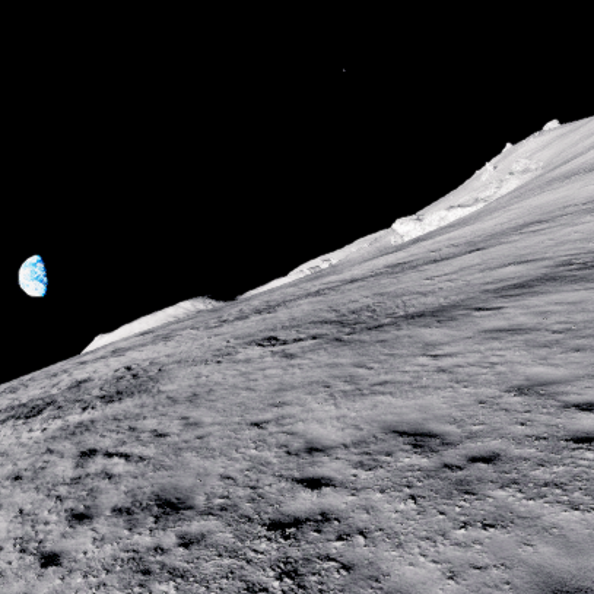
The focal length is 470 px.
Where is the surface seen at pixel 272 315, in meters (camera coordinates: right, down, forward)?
(-1.69, 1.28, 29.02)

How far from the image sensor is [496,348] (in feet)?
36.8

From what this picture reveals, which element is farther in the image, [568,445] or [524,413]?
[524,413]

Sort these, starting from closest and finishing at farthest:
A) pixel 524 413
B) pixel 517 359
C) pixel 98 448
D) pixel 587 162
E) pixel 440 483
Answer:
pixel 440 483 < pixel 524 413 < pixel 517 359 < pixel 98 448 < pixel 587 162

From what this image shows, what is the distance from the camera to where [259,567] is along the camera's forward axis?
5258 mm

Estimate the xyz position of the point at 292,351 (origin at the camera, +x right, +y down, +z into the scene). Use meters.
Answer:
(-0.24, 1.99, 16.74)

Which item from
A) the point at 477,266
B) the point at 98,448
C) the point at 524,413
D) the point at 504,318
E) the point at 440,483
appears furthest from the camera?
the point at 477,266

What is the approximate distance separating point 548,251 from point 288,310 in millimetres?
13805

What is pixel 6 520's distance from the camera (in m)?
8.23

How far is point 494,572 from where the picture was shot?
4.54 meters

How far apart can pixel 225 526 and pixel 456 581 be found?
3.07 metres

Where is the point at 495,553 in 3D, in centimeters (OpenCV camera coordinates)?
(190, 253, 478)

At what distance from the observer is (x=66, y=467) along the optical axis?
34.3 ft

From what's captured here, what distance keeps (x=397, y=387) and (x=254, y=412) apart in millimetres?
3286

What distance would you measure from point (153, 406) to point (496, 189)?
270 ft

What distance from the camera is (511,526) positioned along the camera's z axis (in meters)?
5.15

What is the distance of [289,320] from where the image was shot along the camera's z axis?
24671 mm

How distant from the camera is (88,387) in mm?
23290

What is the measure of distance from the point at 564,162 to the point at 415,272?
5661 centimetres

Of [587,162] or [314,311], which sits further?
[587,162]

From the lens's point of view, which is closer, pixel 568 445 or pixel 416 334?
pixel 568 445

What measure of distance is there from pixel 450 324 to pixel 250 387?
614 cm

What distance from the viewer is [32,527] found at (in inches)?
300
